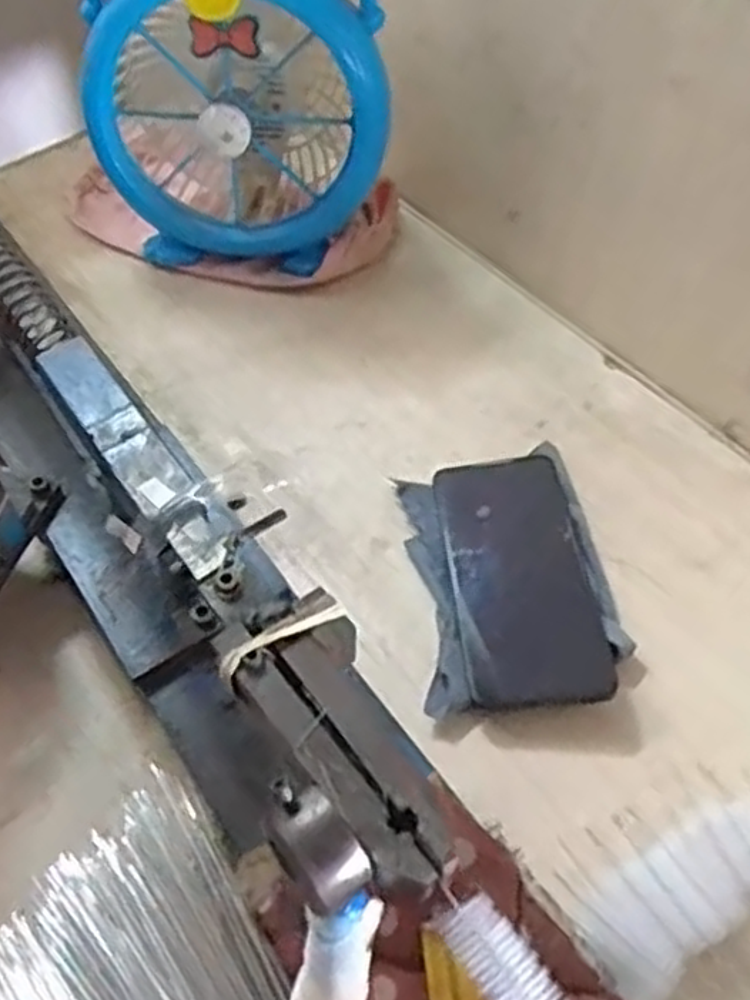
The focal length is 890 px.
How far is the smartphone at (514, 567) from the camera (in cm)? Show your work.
Edges: (505, 459), (550, 706)
Physical span across the view ≈ 14.8 cm
Apparent span = √((550 − 505)² + (706 − 459)²) = 251 px
Depth = focal length × physical span ÷ apparent span = 890 × 14.8 ÷ 251 = 52.5 cm
